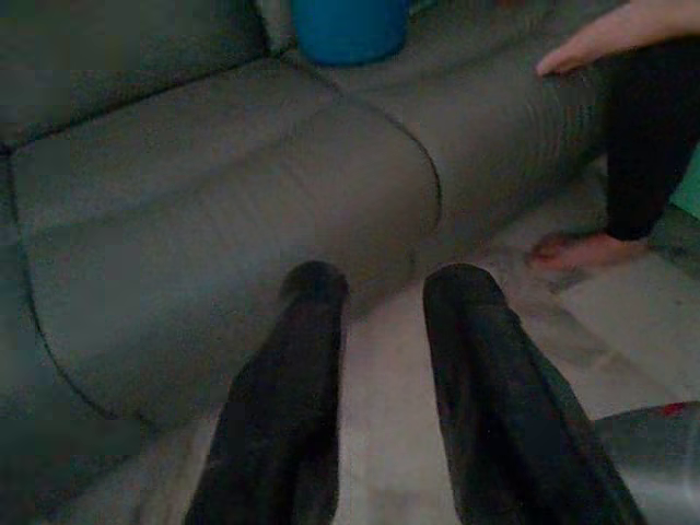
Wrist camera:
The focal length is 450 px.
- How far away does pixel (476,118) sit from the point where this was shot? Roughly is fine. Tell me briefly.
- 62 cm or so.
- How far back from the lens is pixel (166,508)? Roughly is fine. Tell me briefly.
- Roughly 71 cm from the viewpoint.
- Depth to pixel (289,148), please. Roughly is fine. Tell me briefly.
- 60 cm, roughly.
